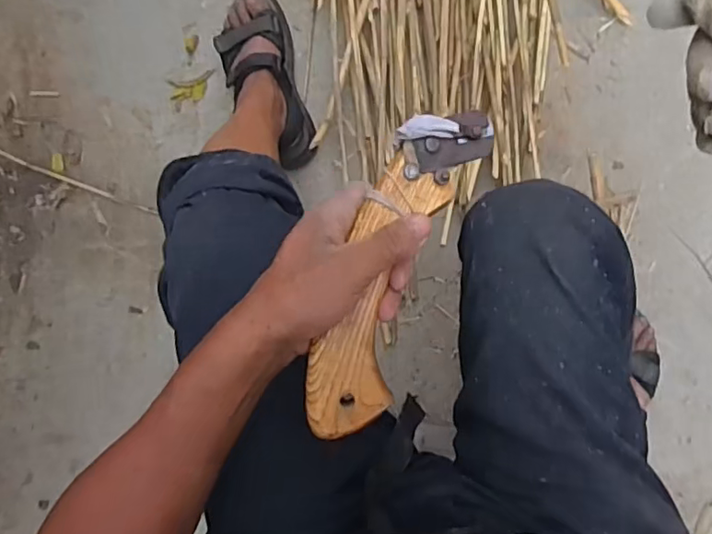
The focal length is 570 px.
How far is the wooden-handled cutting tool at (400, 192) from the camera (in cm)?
37.5
